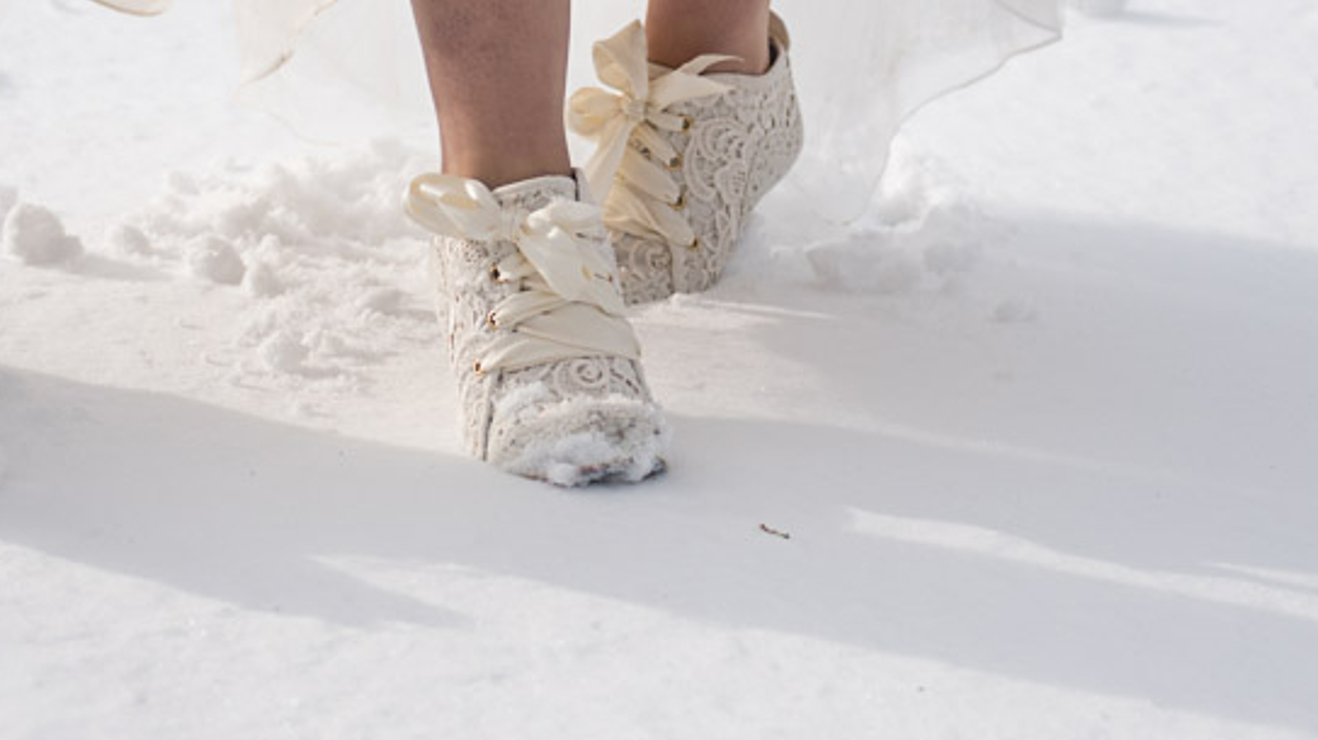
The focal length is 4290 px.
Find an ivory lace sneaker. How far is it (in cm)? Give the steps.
Location: (540, 333)
Edges: (474, 183), (605, 481)
Size in pixels = sqrt((605 - 474)**2 + (481 - 183)**2) = 326 px
Real size ~ 16.8 cm
Depth = focal length * real size / size in pixels = 4290 * 16.8 / 326 = 221.1 cm
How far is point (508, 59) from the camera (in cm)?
225.1
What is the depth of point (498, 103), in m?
2.259
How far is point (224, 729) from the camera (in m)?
1.894
